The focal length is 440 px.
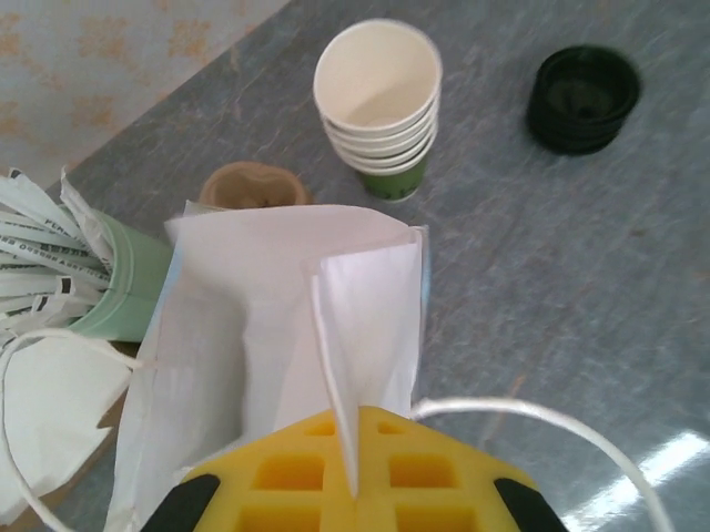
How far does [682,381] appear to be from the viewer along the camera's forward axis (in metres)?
0.381

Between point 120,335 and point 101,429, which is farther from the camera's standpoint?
point 101,429

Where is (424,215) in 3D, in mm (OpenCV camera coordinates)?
(78, -54, 455)

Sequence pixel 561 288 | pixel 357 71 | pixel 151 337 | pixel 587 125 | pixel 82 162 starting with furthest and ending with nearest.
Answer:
pixel 82 162 > pixel 561 288 > pixel 587 125 > pixel 357 71 > pixel 151 337

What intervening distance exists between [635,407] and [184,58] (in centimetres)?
60.9

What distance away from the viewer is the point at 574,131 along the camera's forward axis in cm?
39.3

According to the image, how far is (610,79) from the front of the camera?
405 mm

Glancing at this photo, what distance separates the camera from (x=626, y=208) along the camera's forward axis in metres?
0.421

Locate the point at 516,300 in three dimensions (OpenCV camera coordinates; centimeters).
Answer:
(16.1, 3.3, 42.1)

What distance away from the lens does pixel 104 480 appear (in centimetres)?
45.2

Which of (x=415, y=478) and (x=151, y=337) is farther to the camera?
(x=151, y=337)

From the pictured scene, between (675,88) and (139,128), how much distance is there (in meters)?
0.603

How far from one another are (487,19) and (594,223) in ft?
0.858

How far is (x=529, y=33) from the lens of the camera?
479 millimetres

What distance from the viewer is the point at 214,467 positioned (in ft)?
0.217

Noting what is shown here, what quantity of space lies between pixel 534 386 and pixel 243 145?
1.324ft

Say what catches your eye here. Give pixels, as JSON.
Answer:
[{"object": "cord handle", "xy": [558, 419]}]

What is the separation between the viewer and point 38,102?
46.9 cm
